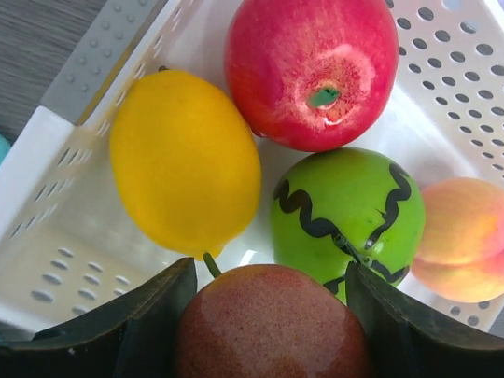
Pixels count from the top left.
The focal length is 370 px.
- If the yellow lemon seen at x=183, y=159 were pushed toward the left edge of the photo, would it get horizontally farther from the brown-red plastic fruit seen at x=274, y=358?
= yes
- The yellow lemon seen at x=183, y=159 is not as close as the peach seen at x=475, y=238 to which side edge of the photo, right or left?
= right
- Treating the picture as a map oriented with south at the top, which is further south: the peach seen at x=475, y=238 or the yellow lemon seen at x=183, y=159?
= the yellow lemon
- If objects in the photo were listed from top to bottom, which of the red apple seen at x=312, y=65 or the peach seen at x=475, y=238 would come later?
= the peach
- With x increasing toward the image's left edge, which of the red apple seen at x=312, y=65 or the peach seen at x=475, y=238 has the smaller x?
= the peach
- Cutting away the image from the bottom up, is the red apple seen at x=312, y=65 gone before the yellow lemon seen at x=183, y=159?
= no
